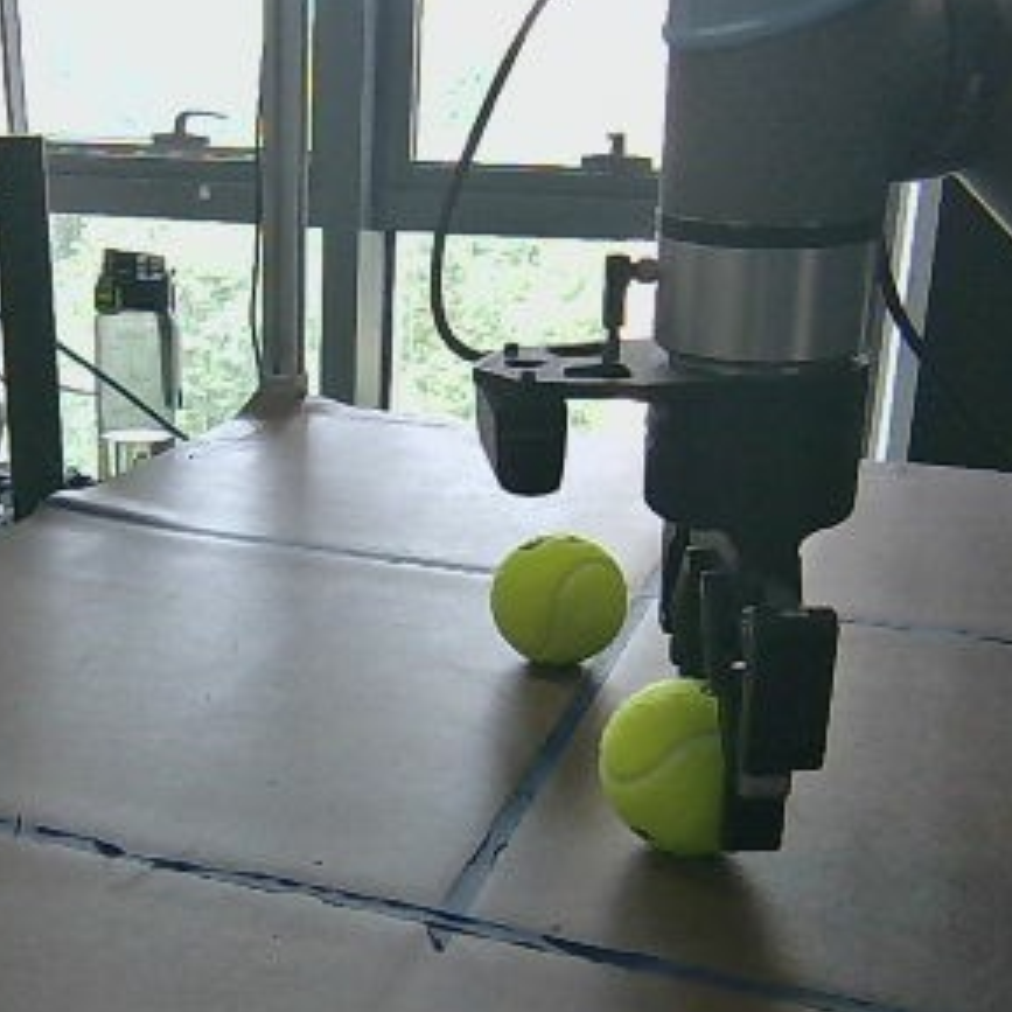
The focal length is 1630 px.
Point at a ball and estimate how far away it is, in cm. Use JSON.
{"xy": [555, 590], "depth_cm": 79.4}
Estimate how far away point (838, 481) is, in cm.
54.7
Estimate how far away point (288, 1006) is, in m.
0.53
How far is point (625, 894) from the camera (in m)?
0.60
